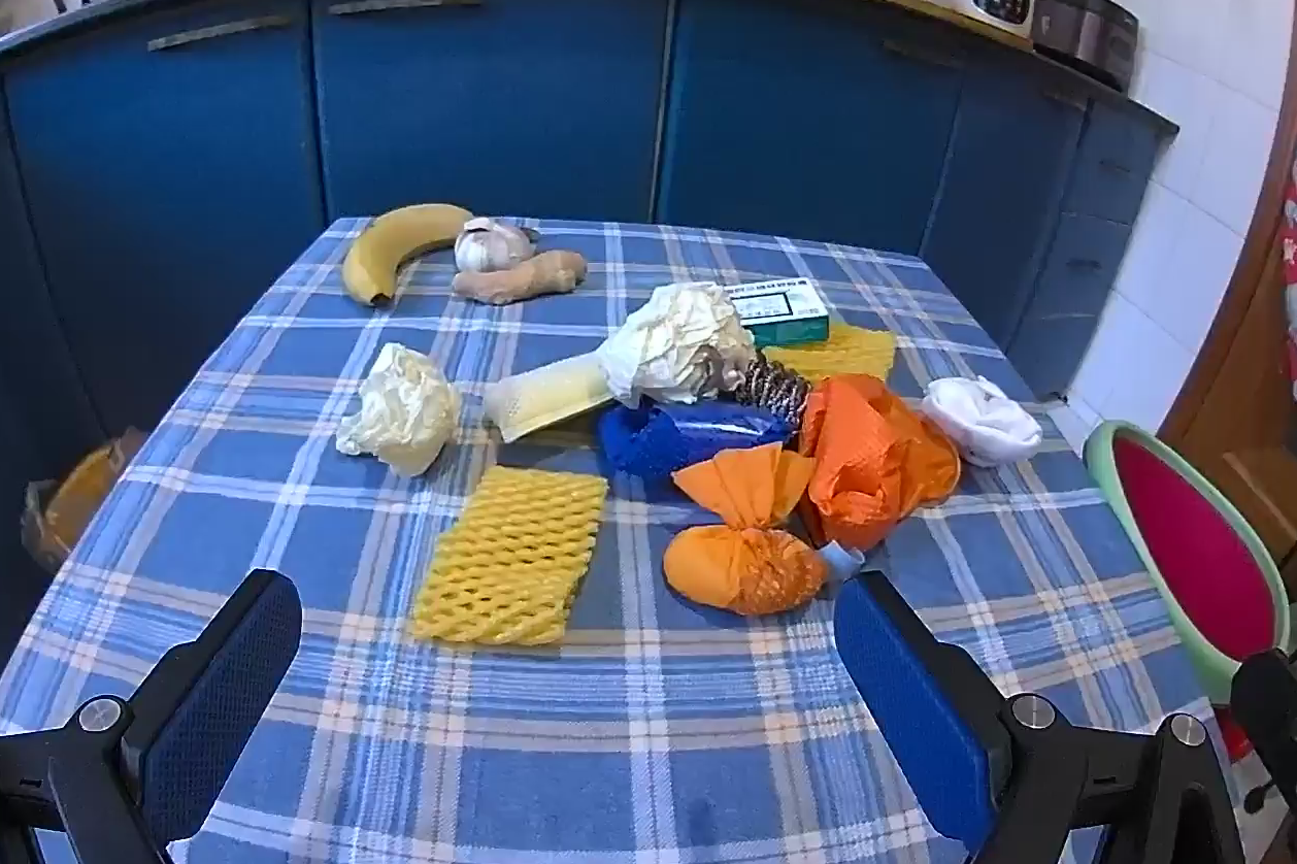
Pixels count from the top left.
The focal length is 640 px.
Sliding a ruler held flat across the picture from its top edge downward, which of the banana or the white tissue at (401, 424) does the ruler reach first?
the banana

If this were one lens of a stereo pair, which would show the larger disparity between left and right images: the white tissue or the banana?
the white tissue

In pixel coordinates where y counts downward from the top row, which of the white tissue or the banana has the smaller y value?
the banana

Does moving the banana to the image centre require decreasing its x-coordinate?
no

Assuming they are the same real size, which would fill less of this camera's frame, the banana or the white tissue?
the banana

